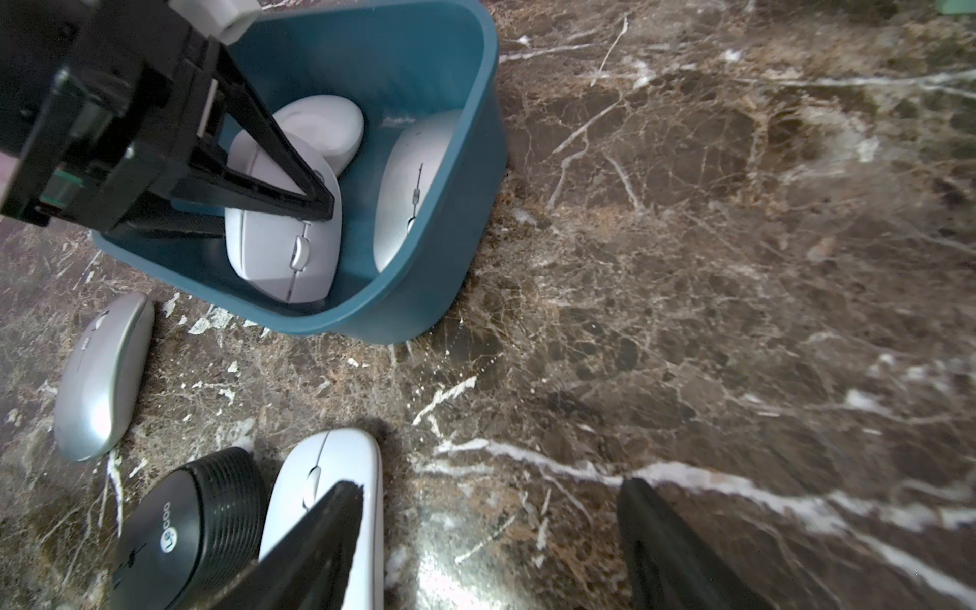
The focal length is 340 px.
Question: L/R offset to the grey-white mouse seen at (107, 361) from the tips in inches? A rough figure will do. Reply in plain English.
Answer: The lateral move that lines the hand up with the grey-white mouse seen at (107, 361) is 10 inches to the left.

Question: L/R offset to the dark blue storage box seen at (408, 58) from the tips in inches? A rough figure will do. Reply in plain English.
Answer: The lateral move that lines the hand up with the dark blue storage box is 2 inches to the left.

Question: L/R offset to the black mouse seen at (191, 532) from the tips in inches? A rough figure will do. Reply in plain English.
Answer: The lateral move that lines the hand up with the black mouse seen at (191, 532) is 5 inches to the left.

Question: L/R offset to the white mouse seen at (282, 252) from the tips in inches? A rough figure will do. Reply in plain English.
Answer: The lateral move that lines the hand up with the white mouse seen at (282, 252) is 4 inches to the left.

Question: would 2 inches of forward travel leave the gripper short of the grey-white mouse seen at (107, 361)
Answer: yep

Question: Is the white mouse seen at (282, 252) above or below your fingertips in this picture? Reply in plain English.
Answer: The white mouse seen at (282, 252) appears above the fingertips in the picture.

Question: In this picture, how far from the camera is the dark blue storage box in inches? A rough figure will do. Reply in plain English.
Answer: From the lens, the dark blue storage box is about 8 inches away.

